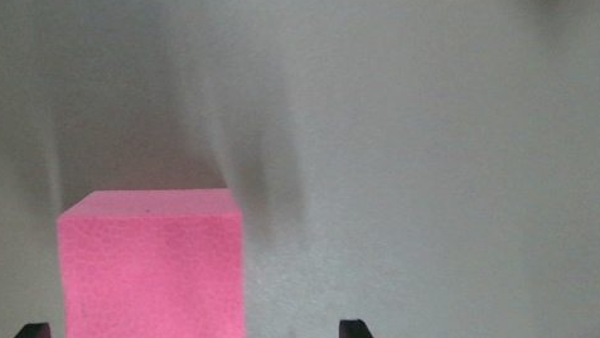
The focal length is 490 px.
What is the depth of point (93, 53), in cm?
20.9
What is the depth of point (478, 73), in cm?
22.2
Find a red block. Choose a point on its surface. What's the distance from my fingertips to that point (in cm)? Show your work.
Where the fingertips would meet: at (196, 327), depth ~ 16.4 cm
Red block: at (153, 291), depth ~ 15.7 cm
Ahead = object depth - fingertip depth = 15.7 - 16.4 = -0.7 cm
Right of the fingertips ~ -1.3 cm
Down from the fingertips ~ -1.4 cm
Distance = sqrt(ahead**2 + right**2 + down**2) = sqrt((-0.7)**2 + (-1.3)**2 + (-1.4)**2) = 2.0 cm
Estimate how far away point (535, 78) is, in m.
0.224
